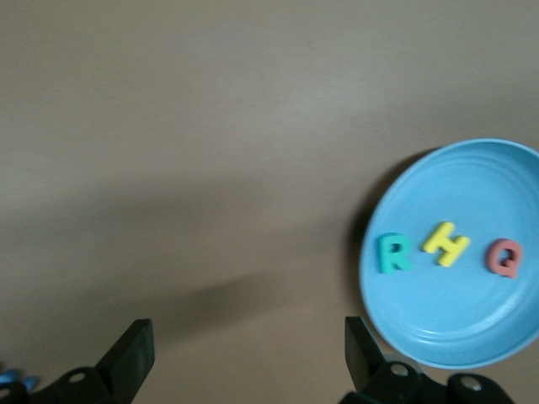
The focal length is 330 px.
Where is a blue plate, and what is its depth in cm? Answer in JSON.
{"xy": [472, 337], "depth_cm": 29.4}
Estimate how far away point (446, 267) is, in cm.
28.7
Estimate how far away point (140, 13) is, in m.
0.23
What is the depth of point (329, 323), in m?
0.28
